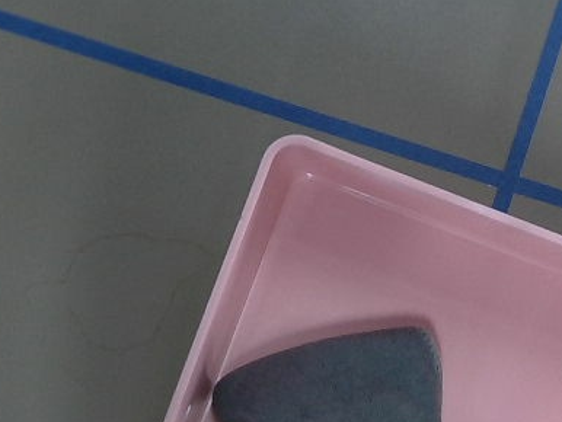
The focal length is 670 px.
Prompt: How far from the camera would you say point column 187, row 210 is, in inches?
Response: 15.7 inches

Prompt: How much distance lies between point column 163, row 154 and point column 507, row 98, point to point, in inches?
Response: 8.0 inches

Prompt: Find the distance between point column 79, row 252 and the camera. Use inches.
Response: 15.8 inches

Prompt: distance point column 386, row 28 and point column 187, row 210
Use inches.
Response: 6.2 inches

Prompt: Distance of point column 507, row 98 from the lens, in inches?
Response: 15.4 inches

